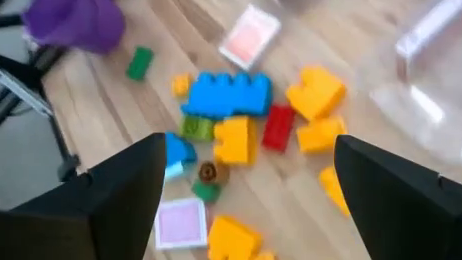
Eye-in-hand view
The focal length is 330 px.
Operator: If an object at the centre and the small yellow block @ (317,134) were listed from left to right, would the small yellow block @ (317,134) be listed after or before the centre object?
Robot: after
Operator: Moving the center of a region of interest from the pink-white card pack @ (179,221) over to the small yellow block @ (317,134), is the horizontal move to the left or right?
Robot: right
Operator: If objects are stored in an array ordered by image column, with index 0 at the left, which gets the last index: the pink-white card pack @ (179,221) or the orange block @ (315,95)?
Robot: the orange block
